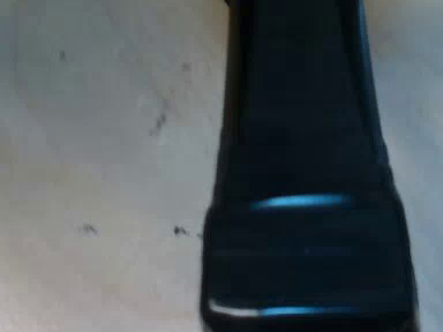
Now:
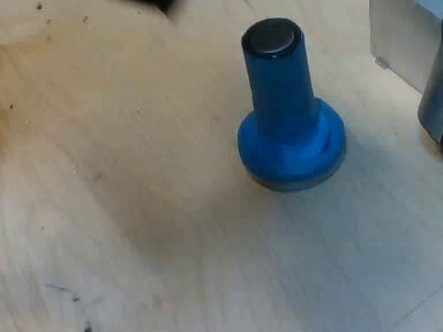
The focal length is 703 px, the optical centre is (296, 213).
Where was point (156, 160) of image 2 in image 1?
out of view
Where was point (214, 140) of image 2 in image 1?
out of view
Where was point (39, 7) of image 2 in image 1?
out of view
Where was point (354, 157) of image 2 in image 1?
out of view
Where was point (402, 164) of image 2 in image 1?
out of view
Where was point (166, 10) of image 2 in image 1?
moved
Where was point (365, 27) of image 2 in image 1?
out of view
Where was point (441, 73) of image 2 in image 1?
out of view
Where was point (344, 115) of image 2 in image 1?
out of view
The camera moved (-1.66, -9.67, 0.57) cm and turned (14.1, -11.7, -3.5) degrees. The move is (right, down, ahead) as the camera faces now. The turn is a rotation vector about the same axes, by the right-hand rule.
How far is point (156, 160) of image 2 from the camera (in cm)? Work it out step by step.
In image 1: out of view, so can't triangulate
Depth ≈ 34.3 cm
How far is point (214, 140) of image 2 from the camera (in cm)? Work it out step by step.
In image 1: out of view, so can't triangulate
Depth ≈ 34.7 cm
